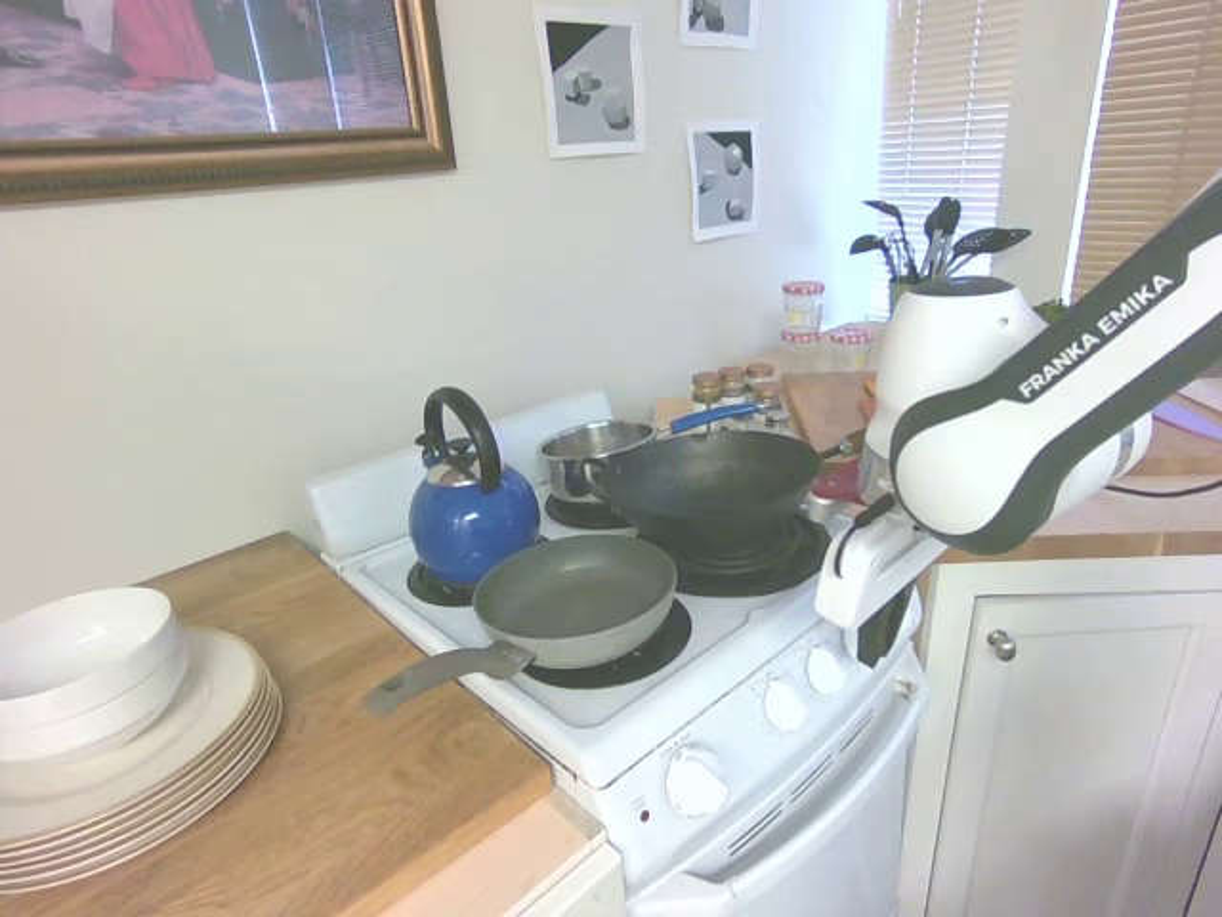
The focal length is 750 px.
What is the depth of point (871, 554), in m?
0.552
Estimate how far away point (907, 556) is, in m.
0.604
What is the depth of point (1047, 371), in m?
0.383
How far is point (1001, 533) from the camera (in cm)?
42.3
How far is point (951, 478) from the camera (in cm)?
42.5
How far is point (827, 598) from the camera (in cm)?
57.9
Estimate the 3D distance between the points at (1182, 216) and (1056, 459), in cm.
12.4
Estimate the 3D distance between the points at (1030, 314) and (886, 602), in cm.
26.2
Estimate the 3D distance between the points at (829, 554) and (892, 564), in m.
0.058
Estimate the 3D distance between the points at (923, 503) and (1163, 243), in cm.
17.5
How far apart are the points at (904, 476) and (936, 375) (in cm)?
10.4
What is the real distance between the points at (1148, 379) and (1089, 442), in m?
0.041
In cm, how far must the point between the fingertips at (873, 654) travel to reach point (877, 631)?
4.3
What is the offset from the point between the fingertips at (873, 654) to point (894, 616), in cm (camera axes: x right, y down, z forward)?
0.6, -4.3, -3.5
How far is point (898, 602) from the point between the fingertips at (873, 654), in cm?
7.0
